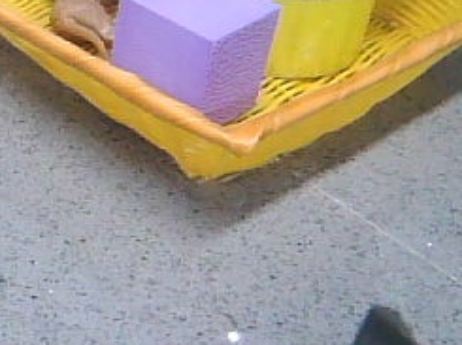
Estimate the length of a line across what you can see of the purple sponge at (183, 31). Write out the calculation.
True size ≈ 8.5 cm
Endpoints: (121, 0), (265, 72)
Apparent size = √((265 − 121)² + (72 − 0)²) = 161 px
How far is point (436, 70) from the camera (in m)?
0.562
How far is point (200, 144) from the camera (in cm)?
42.0
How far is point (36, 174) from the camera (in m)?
0.460
